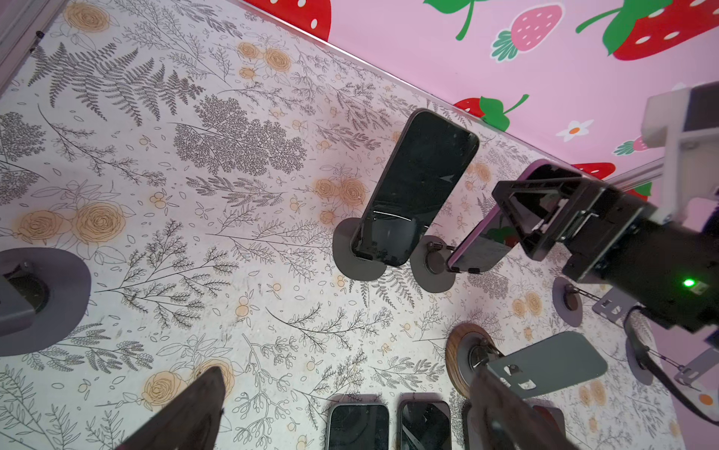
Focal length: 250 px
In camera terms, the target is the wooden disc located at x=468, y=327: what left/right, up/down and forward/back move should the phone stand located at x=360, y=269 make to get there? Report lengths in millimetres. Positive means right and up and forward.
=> (159, -83, 33)
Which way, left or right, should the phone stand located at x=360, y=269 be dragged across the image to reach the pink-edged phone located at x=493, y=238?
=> right
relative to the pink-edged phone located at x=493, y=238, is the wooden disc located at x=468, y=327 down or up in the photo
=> down
